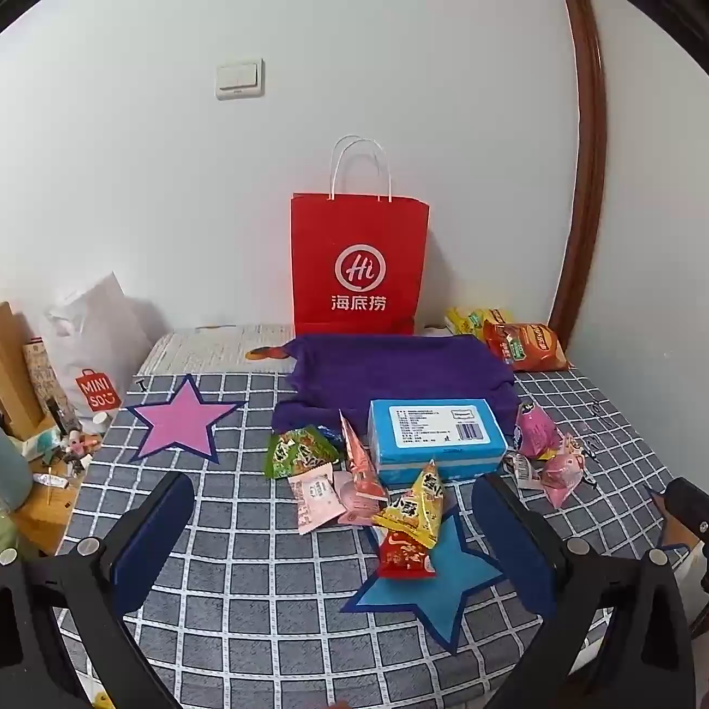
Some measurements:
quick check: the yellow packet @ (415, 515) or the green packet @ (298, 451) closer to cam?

The yellow packet

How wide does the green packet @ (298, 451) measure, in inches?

1.9 inches

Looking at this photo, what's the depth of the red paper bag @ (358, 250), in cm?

51.4 centimeters

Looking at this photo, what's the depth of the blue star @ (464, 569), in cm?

27.0 centimeters

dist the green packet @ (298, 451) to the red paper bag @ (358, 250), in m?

0.334 meters

